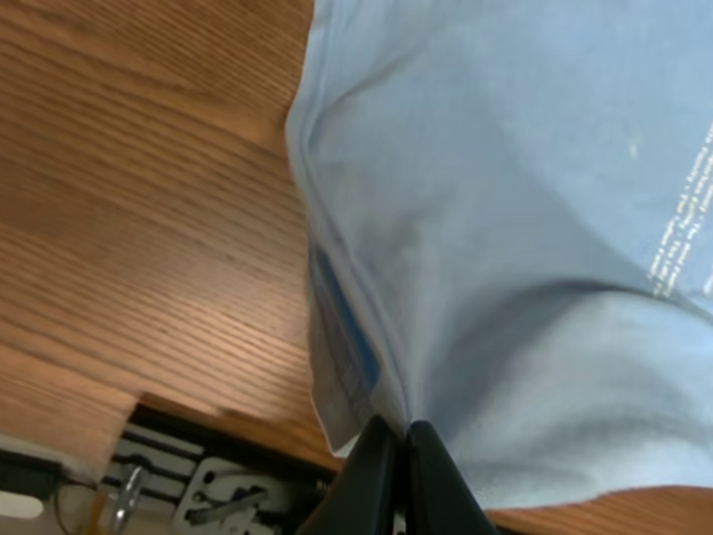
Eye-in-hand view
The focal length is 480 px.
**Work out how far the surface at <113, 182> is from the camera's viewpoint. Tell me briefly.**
The camera is separated from the surface at <113, 182> by 281 millimeters.

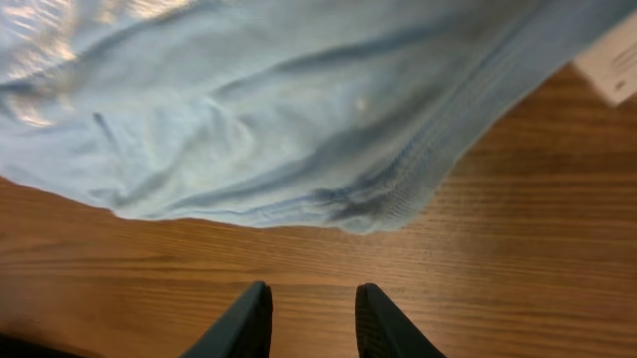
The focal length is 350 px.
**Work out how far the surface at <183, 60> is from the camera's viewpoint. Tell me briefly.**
The camera is separated from the surface at <183, 60> by 156 millimeters.

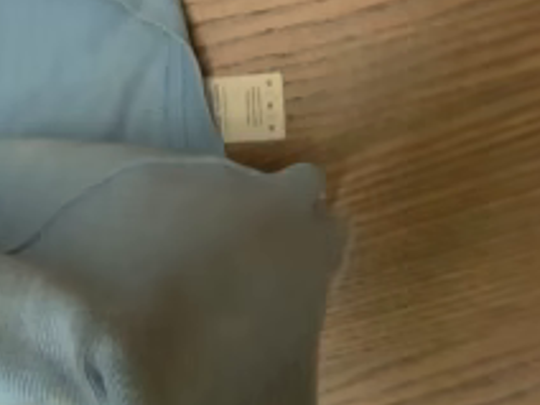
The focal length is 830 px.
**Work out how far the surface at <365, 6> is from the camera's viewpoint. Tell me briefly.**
The camera is separated from the surface at <365, 6> by 314 millimeters.

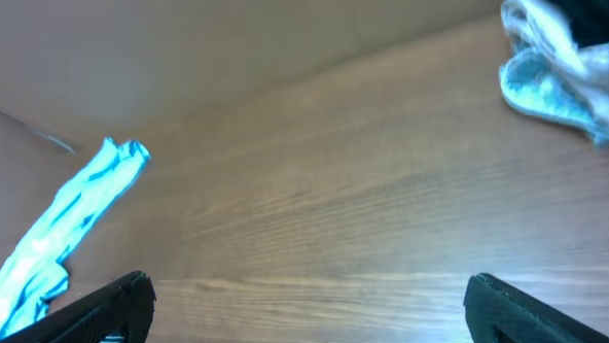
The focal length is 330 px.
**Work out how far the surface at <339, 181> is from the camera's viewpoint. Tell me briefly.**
The camera is separated from the surface at <339, 181> by 451 millimeters.

